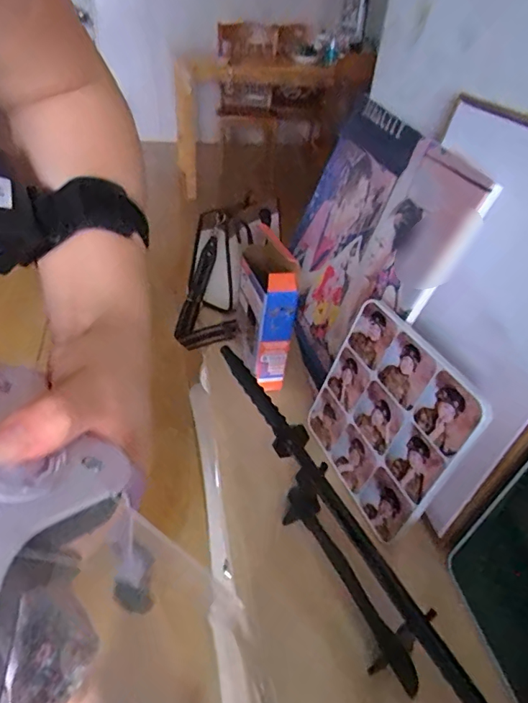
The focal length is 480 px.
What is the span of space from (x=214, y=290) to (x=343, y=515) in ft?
2.163

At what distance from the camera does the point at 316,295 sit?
0.978m

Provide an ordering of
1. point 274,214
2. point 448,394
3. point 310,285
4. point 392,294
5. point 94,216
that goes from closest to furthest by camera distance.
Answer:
point 94,216, point 448,394, point 392,294, point 310,285, point 274,214

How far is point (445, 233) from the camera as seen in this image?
2.216 ft

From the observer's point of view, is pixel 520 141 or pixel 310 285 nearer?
pixel 520 141

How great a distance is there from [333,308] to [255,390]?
29.5 centimetres

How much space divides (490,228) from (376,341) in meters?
0.205

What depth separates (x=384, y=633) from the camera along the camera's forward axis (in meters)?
0.540

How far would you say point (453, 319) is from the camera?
68.2 cm

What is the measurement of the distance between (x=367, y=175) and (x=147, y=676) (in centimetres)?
98.4

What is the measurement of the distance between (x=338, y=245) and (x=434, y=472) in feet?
1.719

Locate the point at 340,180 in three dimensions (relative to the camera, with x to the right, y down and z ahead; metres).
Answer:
(0.166, -0.370, 1.042)

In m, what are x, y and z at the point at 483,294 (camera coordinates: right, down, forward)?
(0.290, -0.076, 0.637)

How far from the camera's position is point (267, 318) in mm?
794

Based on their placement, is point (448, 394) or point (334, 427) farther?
point (334, 427)

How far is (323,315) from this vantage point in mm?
940

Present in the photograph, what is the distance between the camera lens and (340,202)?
39.43 inches

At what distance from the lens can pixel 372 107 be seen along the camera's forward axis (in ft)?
3.212

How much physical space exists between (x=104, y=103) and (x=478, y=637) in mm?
665

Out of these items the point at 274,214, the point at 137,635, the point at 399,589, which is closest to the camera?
the point at 399,589

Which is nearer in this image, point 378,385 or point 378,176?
point 378,385

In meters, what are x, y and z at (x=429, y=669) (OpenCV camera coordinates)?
(0.188, 0.362, 0.546)

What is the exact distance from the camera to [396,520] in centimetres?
63.1
